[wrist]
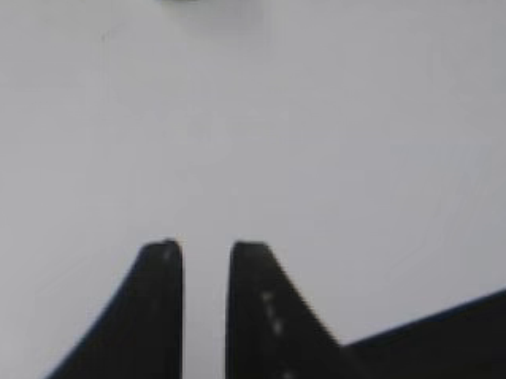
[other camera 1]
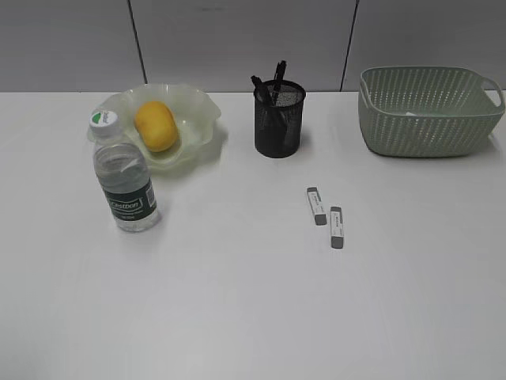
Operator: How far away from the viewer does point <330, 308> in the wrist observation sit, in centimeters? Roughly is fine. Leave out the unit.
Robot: 37
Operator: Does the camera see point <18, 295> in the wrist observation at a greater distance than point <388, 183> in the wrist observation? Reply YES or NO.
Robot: NO.
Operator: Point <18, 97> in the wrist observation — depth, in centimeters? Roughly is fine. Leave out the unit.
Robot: 39
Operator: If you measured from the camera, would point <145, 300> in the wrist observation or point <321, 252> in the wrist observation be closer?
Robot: point <145, 300> in the wrist observation
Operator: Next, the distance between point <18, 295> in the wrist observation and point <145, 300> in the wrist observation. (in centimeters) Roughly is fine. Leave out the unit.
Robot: 27
